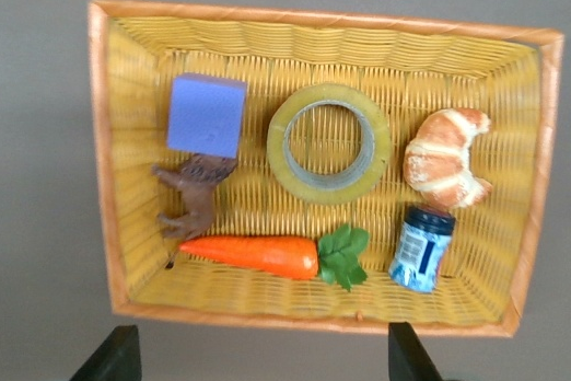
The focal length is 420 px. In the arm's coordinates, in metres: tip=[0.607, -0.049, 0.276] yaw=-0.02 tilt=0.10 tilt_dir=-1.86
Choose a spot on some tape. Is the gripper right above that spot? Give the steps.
Tape: at (340, 187)
Going straight down, the gripper lands at: (285, 189)
Offset right in the image ≈ 0.051 m
Offset up in the image ≈ 0.000 m
Image right, in the arm's axes = (cos(yaw), sin(yaw)) = (cos(-0.02), sin(-0.02)) = (1.000, -0.020)
Image up, in the arm's axes = (-sin(yaw), cos(yaw)) = (0.020, 1.000)
Move = offset right * image right + offset up * image up = 0.051 * (1.000, -0.020) + 0.000 * (0.020, 1.000) = (0.051, -0.001) m
New position = tip + move = (0.607, -0.049) + (0.051, -0.001) = (0.658, -0.050) m
Length of the move = sqrt(0.051^2 + (-0.001)^2) = 0.051 m
Lined up (within 0.02 m)? 0.051 >= 0.02, so no
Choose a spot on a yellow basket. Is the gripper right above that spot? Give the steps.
Yellow basket: at (418, 67)
Going straight down, the gripper lands at: (285, 189)
Offset right in the image ≈ 0.127 m
Offset up in the image ≈ 0.109 m
Image right, in the arm's axes = (cos(yaw), sin(yaw)) = (cos(-0.02), sin(-0.02)) = (1.000, -0.020)
Image up, in the arm's axes = (-sin(yaw), cos(yaw)) = (0.020, 1.000)
Move = offset right * image right + offset up * image up = 0.127 * (1.000, -0.020) + 0.109 * (0.020, 1.000) = (0.129, 0.106) m
New position = tip + move = (0.607, -0.049) + (0.129, 0.106) = (0.736, 0.057) m
Length of the move = sqrt(0.129^2 + 0.106^2) = 0.167 m
Lined up (within 0.02 m)? 0.167 >= 0.02, so no
